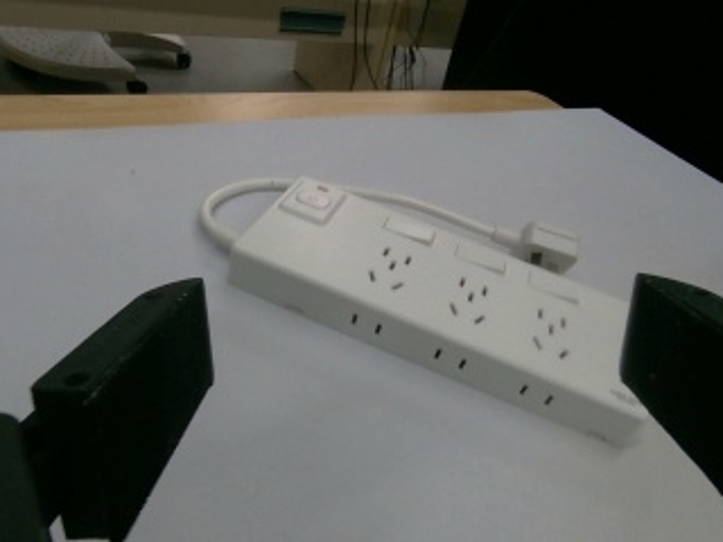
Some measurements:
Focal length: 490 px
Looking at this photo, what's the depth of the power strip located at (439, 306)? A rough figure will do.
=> 24 cm
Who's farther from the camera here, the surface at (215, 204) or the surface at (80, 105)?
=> the surface at (80, 105)
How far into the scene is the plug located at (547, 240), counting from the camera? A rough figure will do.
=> 30 cm
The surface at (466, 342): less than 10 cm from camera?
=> no
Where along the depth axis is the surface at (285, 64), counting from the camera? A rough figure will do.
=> 222 cm
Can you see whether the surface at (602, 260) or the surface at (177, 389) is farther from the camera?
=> the surface at (602, 260)
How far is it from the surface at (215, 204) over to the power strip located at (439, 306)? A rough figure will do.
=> 15 cm
